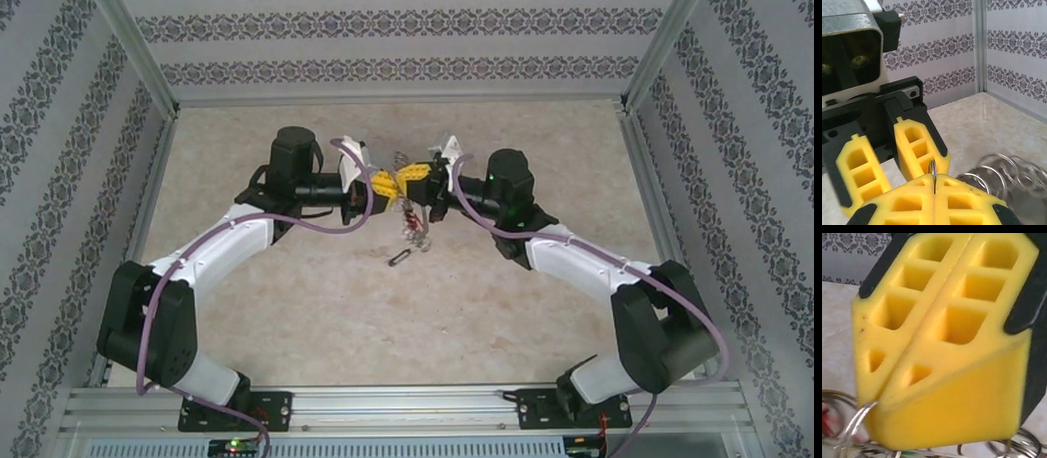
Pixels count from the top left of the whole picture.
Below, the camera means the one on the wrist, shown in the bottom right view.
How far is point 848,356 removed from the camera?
1.613 feet

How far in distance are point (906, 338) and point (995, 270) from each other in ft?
0.092

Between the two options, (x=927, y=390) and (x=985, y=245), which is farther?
(x=985, y=245)

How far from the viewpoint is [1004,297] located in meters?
0.075

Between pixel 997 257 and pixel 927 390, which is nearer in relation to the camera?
pixel 927 390

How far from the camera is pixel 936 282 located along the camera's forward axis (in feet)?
0.275

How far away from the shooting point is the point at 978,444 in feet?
1.241

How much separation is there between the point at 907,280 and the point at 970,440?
48 millimetres

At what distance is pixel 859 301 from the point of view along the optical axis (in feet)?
0.286

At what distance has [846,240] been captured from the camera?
2.335 feet

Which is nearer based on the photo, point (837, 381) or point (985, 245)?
point (985, 245)

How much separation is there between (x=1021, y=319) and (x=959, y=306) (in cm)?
1.5

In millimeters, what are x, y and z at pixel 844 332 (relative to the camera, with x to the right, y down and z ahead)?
(-157, -23, 543)

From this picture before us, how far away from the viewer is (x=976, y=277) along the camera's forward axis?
0.081 meters

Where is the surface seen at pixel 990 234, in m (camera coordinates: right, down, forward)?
(0.015, -0.030, 0.088)

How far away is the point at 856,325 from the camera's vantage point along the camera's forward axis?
8.3 centimetres
